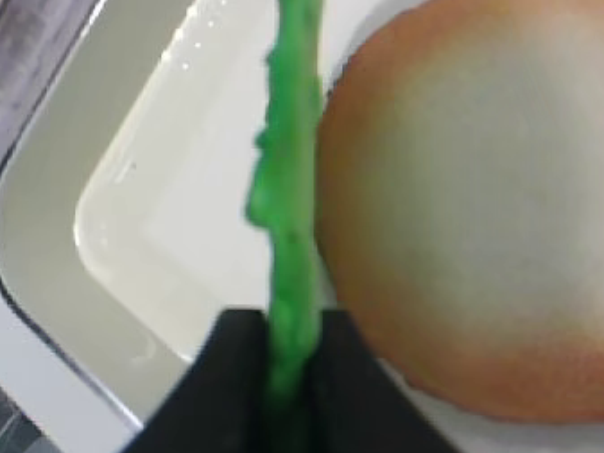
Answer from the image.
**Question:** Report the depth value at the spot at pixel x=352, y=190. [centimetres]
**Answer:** Roughly 19.9 cm.

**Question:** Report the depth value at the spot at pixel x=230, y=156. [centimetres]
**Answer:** Roughly 23.2 cm.

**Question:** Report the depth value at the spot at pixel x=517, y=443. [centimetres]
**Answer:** Roughly 20.0 cm.

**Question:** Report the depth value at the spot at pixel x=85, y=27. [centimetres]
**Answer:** Roughly 22.3 cm.

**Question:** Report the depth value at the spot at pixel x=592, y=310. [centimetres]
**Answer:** Roughly 17.9 cm.

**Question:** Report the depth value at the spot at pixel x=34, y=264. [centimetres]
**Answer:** Roughly 23.6 cm.

